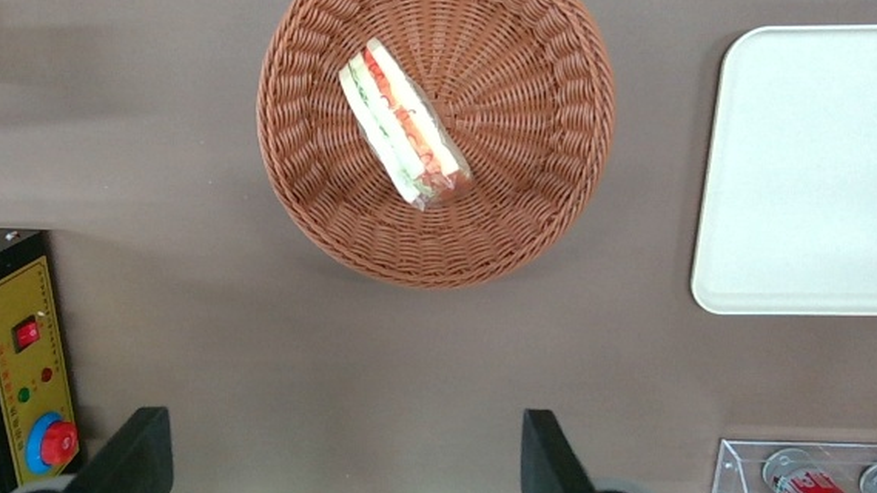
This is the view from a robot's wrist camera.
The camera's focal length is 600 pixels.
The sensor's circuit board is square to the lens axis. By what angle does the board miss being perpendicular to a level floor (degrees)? 71
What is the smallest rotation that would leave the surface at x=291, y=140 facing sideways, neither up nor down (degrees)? 31
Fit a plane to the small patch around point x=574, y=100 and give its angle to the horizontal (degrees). 62
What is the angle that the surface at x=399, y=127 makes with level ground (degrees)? 43
